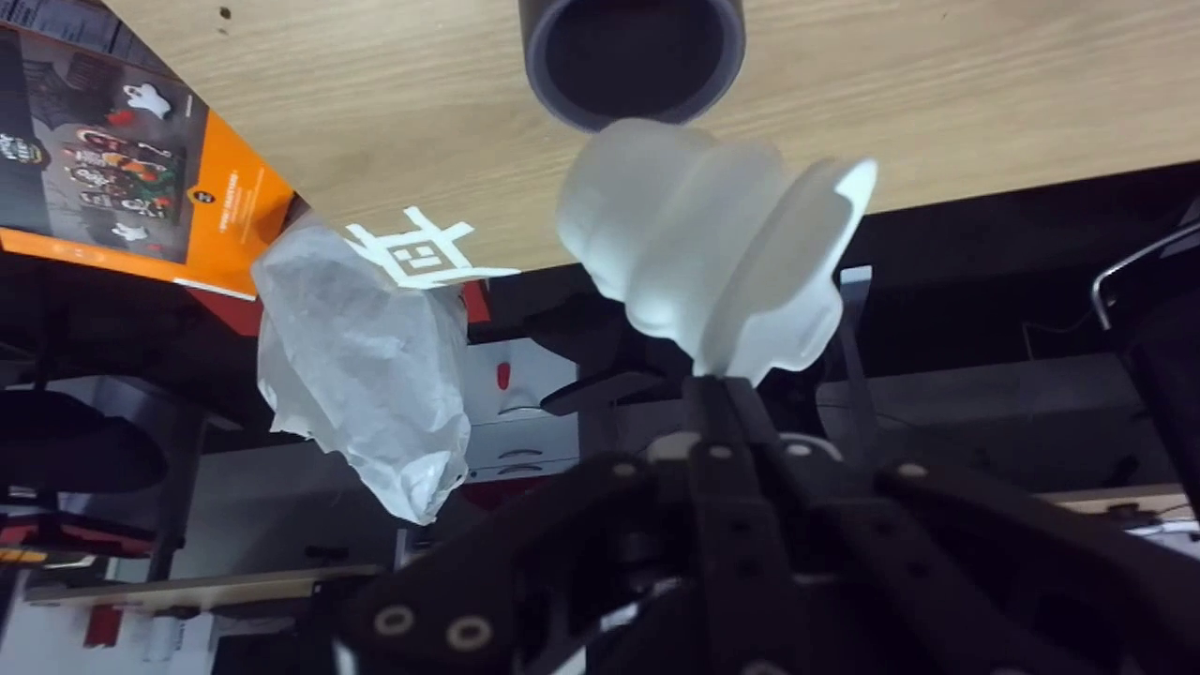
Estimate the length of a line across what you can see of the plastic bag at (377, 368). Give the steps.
Physical size ≈ 26.6 cm
Opposite edges: (256, 284), (469, 432)
Apparent size = sqrt((469 - 256)^2 + (432 - 284)^2) = 259 px
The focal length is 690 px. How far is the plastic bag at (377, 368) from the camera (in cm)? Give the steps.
Depth = focal length * physical size / apparent size = 690 * 26.6 / 259 = 70.9 cm
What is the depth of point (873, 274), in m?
2.248
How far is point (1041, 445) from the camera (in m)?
2.403
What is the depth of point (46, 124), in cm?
57.6
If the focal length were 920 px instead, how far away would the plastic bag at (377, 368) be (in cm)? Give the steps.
Depth = focal length * physical size / apparent size = 920 * 26.6 / 259 = 94.5 cm
